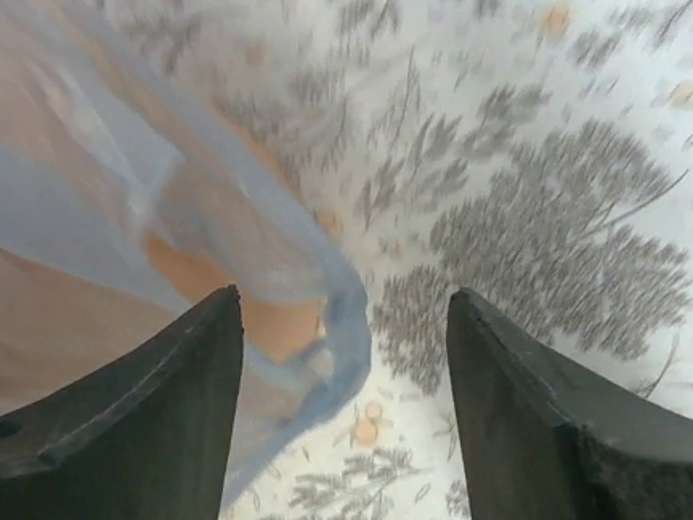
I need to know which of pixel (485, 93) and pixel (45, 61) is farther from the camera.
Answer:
pixel (485, 93)
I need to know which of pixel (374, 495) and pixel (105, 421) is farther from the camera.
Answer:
pixel (374, 495)
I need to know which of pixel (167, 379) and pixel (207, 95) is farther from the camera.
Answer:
pixel (207, 95)
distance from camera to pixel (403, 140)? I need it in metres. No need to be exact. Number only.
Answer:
0.34
